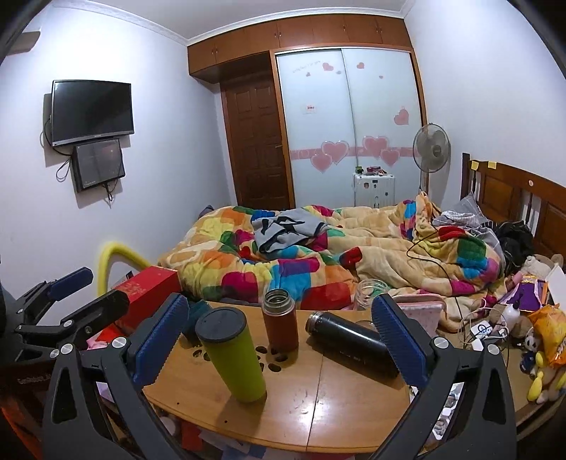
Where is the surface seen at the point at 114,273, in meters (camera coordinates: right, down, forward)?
(-1.135, 0.267, 1.195)

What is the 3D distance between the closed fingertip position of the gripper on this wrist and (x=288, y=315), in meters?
0.252

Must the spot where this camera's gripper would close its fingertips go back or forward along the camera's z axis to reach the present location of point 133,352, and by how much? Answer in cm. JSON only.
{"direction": "back", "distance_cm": 6.4}

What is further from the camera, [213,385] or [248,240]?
[248,240]

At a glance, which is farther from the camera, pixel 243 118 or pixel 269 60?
pixel 243 118

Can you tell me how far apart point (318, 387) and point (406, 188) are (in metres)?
2.291

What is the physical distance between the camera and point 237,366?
0.794 ft

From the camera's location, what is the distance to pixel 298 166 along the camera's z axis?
88.18 inches

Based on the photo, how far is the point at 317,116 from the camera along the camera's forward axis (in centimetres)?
198.2

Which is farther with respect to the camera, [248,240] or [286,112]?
[286,112]

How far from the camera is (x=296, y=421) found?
248mm

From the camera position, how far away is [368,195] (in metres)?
1.746

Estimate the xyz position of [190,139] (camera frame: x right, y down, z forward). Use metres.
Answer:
(-0.966, -1.049, 2.116)

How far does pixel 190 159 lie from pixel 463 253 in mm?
2434

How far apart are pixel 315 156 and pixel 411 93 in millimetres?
1319

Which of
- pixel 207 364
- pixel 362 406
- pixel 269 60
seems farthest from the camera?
pixel 269 60

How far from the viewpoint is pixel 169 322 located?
9.2 centimetres

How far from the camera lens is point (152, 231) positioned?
1.617 meters

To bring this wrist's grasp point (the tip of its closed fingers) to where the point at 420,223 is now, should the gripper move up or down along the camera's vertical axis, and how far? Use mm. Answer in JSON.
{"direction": "up", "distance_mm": 91}

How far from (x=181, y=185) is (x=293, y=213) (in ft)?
4.632

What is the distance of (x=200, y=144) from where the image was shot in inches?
91.62

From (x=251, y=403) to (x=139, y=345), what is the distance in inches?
12.67

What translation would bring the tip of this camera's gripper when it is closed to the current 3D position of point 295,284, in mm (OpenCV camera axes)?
(55, 123, 571)

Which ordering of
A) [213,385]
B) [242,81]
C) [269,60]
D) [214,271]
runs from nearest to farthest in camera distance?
[213,385] < [214,271] < [269,60] < [242,81]

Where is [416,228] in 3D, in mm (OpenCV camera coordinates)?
(619, -29, 836)

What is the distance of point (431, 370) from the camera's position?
0.058 metres

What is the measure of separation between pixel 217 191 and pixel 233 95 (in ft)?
4.550
